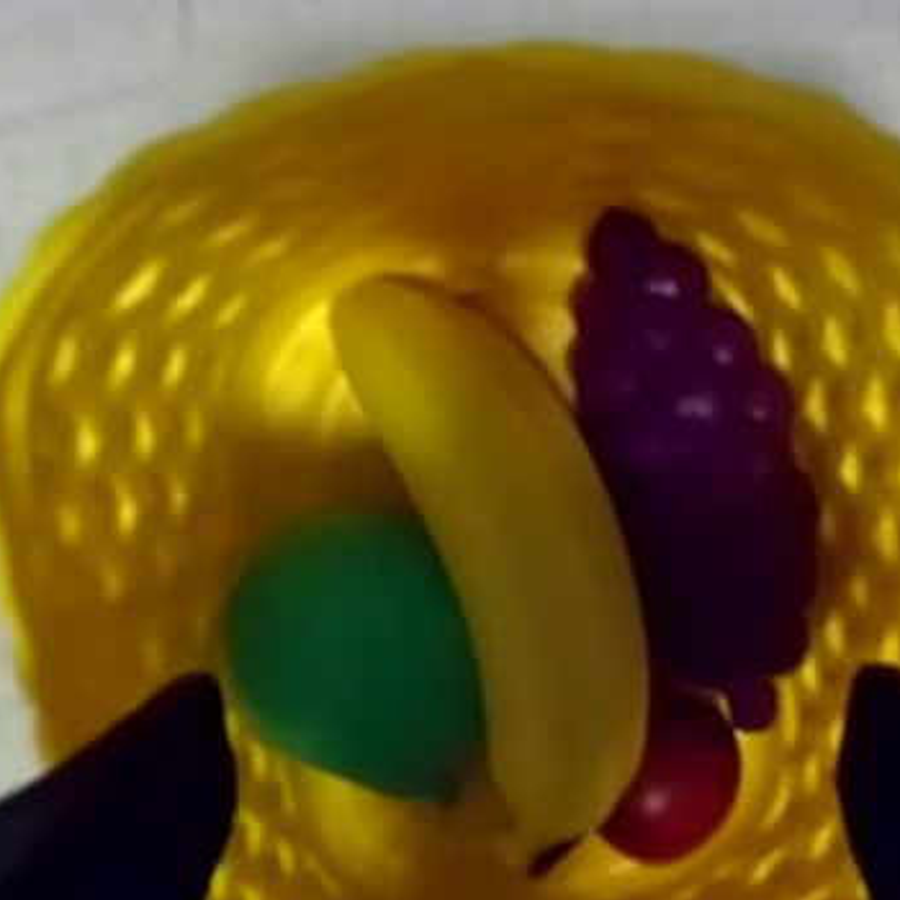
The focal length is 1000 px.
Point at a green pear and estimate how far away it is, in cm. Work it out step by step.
Pixel: (343, 649)
Edges: (337, 514), (364, 785)
Apparent size = √((364 - 337)² + (785 - 514)²) = 272 px
Physical size ≈ 5.9 cm
Distance = focal length · physical size / apparent size = 1000 · 5.9 / 272 = 21.7 cm
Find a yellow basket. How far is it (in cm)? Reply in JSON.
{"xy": [96, 387], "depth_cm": 16.3}
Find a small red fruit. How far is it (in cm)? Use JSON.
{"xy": [680, 783], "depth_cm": 22.6}
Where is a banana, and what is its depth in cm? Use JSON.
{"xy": [502, 567], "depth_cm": 19.0}
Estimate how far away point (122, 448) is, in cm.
17.3
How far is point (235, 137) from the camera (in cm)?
13.8
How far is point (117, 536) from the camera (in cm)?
17.1
